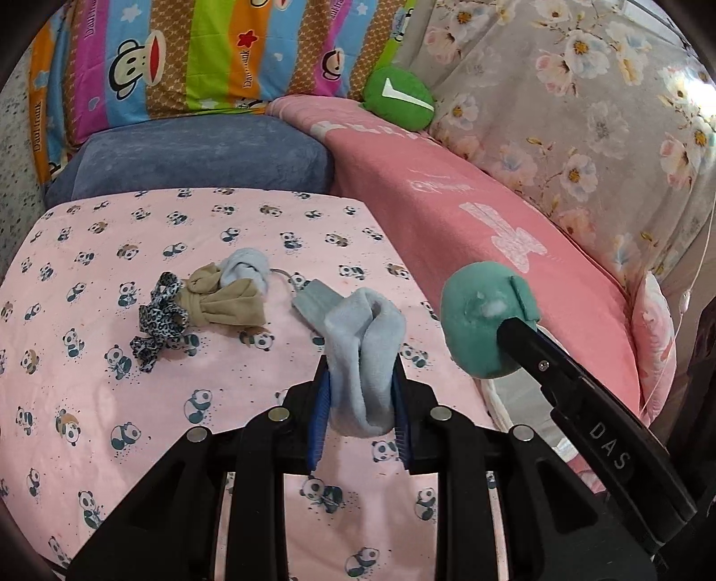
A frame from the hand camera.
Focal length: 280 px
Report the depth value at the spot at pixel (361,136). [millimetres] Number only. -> 725
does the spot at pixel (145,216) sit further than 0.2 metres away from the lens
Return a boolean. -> true
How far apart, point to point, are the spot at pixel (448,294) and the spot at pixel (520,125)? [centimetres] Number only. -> 109.1
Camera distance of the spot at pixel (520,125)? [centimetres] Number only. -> 81.2
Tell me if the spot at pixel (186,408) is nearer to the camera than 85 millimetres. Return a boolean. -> false
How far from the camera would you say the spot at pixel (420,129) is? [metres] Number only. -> 1.139
